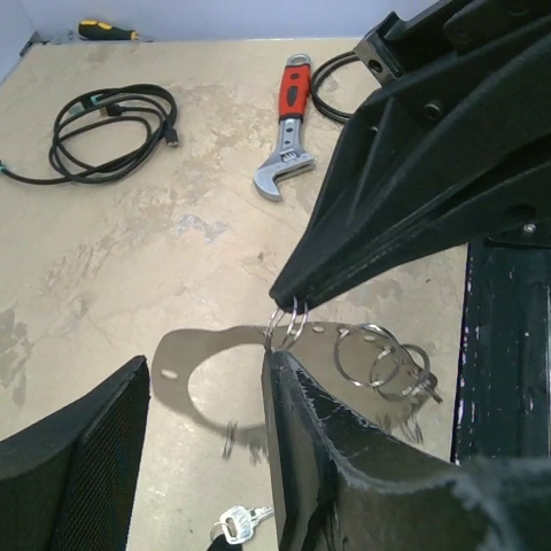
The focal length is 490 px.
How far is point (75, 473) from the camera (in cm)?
7.7
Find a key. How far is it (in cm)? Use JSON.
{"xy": [240, 519], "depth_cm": 35.9}
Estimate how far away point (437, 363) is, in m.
0.40
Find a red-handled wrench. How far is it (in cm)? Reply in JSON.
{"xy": [287, 163], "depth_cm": 53.6}
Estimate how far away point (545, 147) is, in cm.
12.5
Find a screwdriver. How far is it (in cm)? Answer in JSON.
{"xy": [94, 29], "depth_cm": 82.4}
